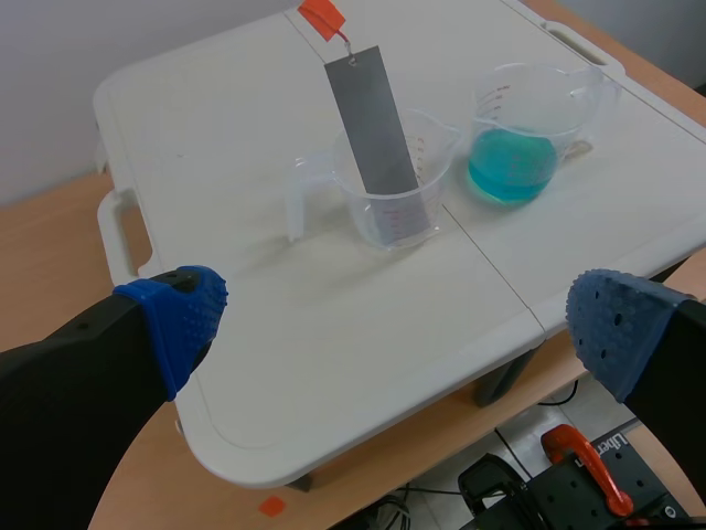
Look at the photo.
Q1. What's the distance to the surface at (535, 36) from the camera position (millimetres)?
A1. 530 millimetres, roughly.

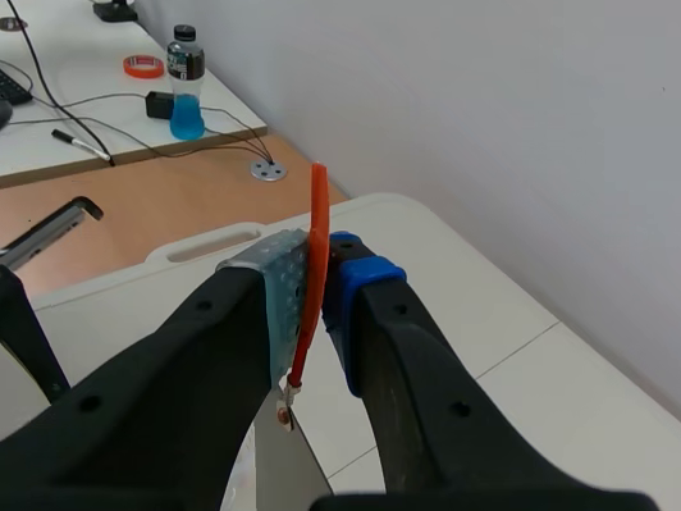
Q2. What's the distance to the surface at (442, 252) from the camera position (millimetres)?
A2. 603 millimetres, roughly.

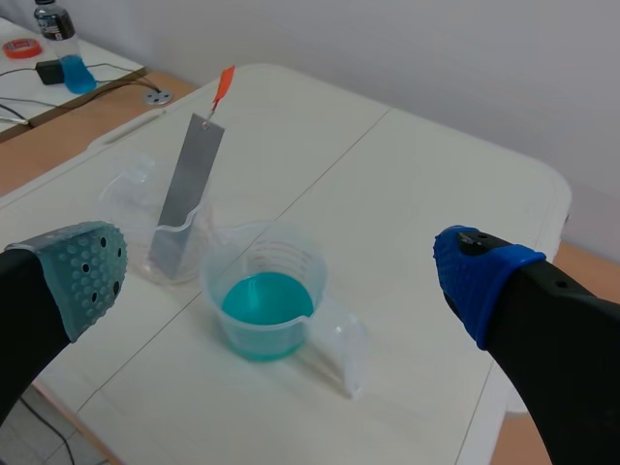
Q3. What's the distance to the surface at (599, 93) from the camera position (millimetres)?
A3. 554 millimetres, roughly.

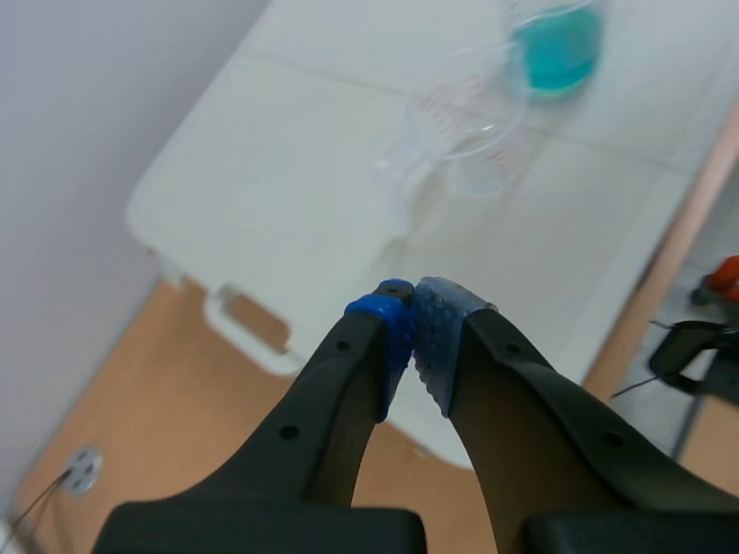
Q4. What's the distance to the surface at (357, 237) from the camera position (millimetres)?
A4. 429 millimetres, roughly.

